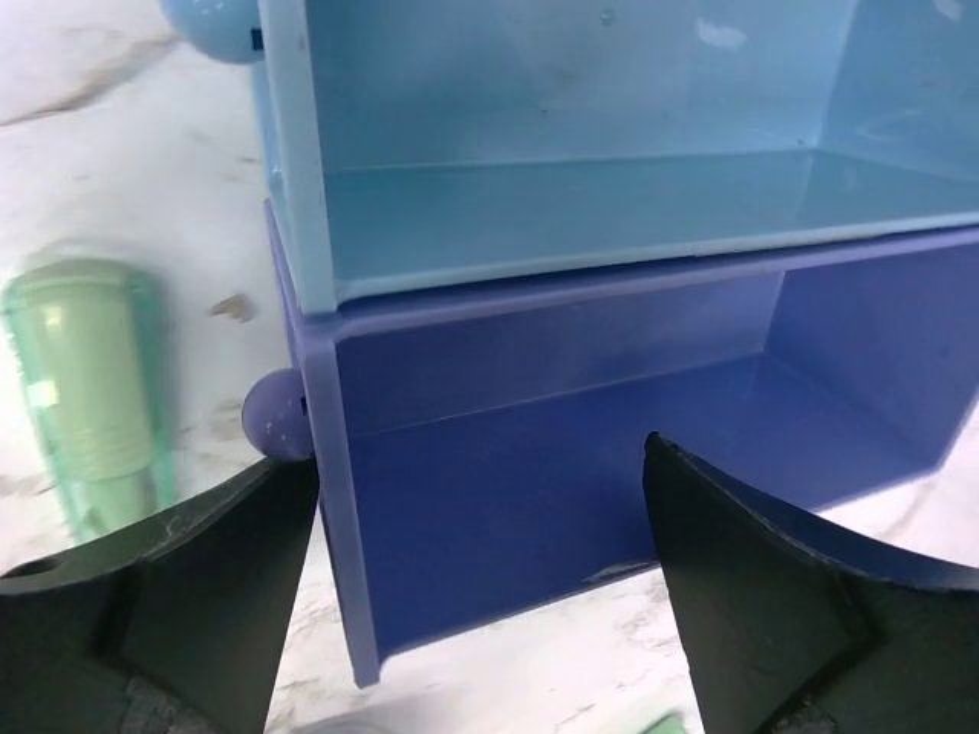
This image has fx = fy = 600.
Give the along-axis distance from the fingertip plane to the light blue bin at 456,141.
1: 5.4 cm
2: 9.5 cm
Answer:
1: 5.4 cm
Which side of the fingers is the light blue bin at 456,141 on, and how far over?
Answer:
Left by 0.5 cm.
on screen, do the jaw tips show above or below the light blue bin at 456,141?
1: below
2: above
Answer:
1: below
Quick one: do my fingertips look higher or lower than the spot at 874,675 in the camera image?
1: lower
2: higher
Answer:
2: higher
